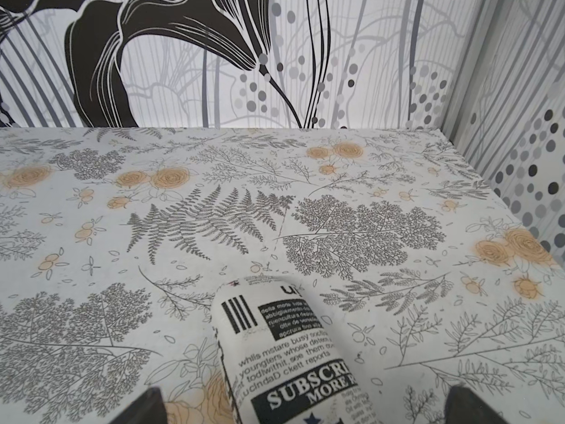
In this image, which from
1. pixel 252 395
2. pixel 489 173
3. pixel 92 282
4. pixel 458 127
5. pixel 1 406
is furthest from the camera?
pixel 458 127

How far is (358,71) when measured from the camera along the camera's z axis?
0.452 metres

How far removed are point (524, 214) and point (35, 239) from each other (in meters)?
0.512

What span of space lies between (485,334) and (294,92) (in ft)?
1.244

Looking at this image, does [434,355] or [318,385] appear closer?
[318,385]

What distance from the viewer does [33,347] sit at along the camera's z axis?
0.666 feet

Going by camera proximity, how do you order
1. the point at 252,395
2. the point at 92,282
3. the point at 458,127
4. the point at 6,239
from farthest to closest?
the point at 458,127 → the point at 6,239 → the point at 92,282 → the point at 252,395

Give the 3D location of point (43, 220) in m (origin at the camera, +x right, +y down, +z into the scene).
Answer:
(-0.215, 0.008, 0.296)

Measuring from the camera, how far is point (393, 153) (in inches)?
15.76

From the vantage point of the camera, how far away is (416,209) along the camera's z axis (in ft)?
1.017

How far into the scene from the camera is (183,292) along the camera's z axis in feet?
0.766

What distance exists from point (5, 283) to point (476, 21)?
588 mm

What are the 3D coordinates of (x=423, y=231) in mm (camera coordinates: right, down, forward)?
(136, 18, 284)

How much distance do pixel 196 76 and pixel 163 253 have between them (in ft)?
0.921

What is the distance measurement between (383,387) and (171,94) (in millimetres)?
440

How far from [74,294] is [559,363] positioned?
343 millimetres

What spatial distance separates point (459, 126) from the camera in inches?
18.94

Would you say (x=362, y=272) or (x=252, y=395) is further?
(x=362, y=272)

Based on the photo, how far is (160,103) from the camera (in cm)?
46.8

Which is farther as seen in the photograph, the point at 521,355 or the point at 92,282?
the point at 92,282

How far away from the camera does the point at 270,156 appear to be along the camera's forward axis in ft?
1.278

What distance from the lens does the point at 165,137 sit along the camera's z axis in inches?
16.65

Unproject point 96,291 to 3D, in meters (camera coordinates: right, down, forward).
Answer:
(-0.137, 0.055, 0.236)
